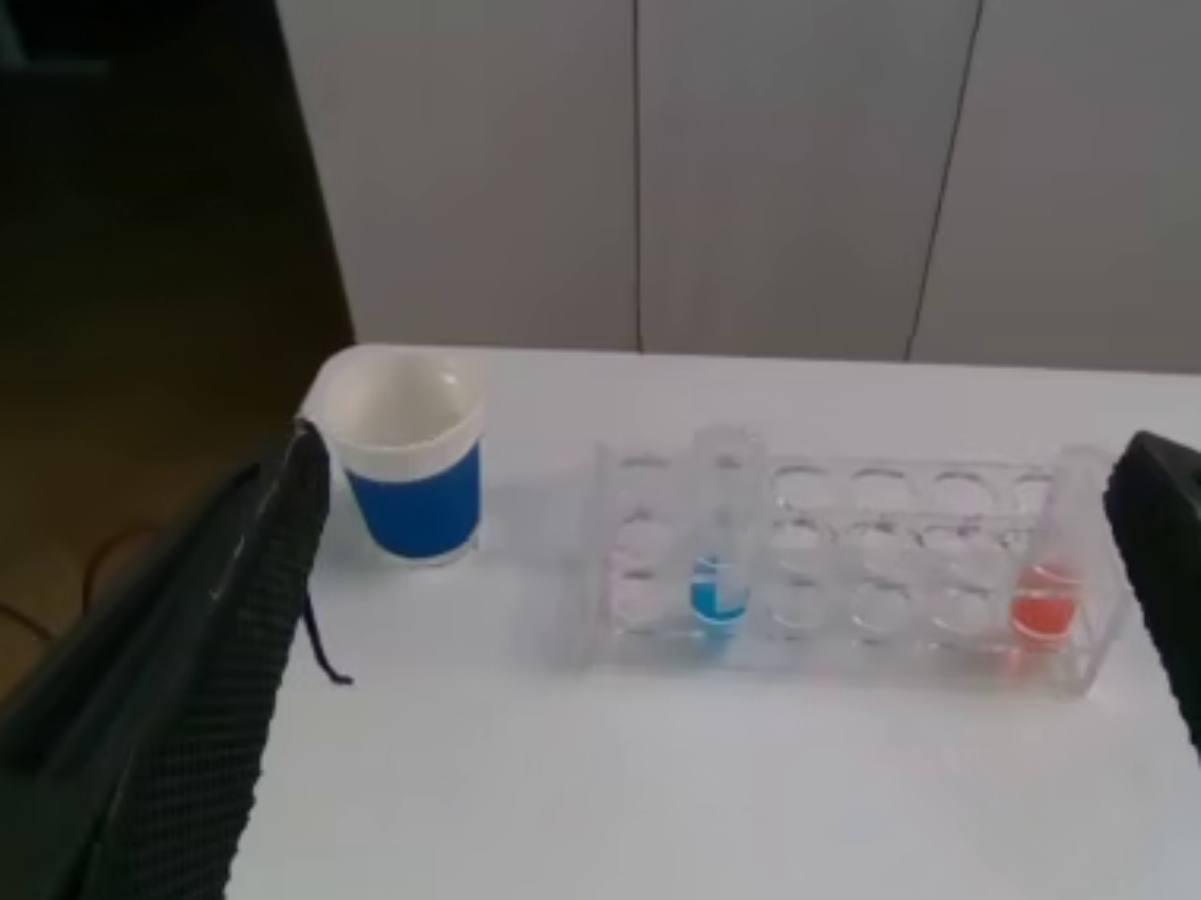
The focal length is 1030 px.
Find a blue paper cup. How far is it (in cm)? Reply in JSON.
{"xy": [404, 400], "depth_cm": 51.2}
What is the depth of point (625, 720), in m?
0.469
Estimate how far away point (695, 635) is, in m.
0.474
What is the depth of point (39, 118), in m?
2.800
